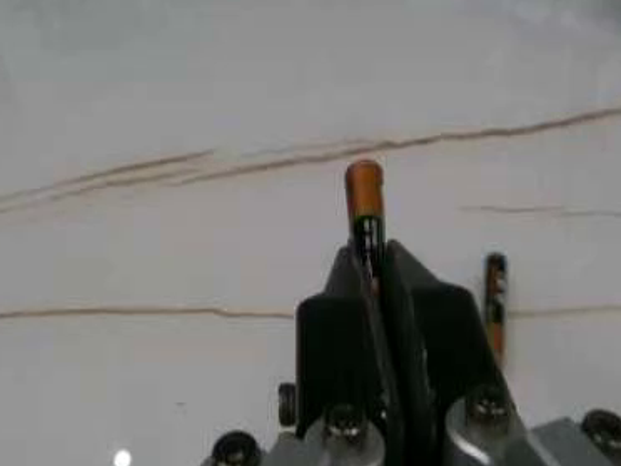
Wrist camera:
Which is the more faraway one, the spot at pixel (620, 96) or the spot at pixel (324, 436)?
=> The spot at pixel (620, 96).
what is distance between the spot at pixel (523, 366) and the spot at pixel (478, 284)
=> 0.034m.
How far away from the viewer does the spot at pixel (32, 62) sit?
=> 0.428m.
Which is closer: the spot at pixel (29, 96), the spot at pixel (523, 366)?
=> The spot at pixel (523, 366).
How far away does the spot at pixel (246, 263) sit from the point where this was shot?
=> 0.257m.
Is the spot at pixel (478, 284) less than 0.1m from the camera?
=> Nope.
